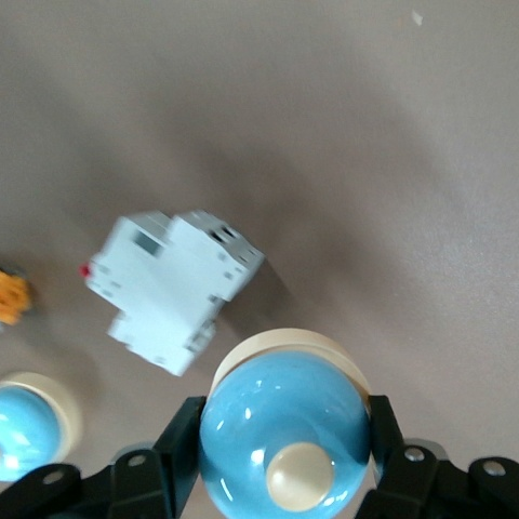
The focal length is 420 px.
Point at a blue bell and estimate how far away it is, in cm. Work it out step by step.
Location: (284, 417)
Endpoints: (201, 423), (370, 423)
Size in the image = 370 - 201 = 169 px
Physical size ≈ 5.5 cm
Distance from the camera = focal length · physical size / size in the image = 420 · 5.5 / 169 = 13.7 cm
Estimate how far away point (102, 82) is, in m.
0.226
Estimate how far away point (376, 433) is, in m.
0.129
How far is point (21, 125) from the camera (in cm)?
23.7
